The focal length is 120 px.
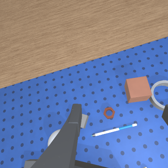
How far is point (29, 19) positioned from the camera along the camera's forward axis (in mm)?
2209

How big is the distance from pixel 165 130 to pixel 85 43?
1602 millimetres

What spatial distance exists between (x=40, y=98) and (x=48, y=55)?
1.45m

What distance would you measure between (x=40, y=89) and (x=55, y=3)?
2343mm

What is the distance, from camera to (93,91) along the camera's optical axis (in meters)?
0.42

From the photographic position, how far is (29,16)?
7.357ft

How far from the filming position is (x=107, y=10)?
1.91 meters

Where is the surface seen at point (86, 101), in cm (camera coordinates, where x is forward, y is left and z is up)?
(41.3, -1.0, -6.1)

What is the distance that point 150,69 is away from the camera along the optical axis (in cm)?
41.0

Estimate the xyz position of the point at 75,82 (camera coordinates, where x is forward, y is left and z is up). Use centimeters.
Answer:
(45.3, 3.1, 0.7)

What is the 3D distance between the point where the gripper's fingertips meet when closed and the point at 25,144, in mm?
400

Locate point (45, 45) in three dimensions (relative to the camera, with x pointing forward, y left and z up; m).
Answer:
(1.878, 0.577, 0.589)

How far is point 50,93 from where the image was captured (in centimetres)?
45.5

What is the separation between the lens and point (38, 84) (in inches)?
19.03

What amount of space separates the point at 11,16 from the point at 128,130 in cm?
284.0

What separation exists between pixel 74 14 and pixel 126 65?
195.5cm

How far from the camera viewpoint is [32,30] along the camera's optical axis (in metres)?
2.07

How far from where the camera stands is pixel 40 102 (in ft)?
1.48

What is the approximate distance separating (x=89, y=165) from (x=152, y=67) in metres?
0.37
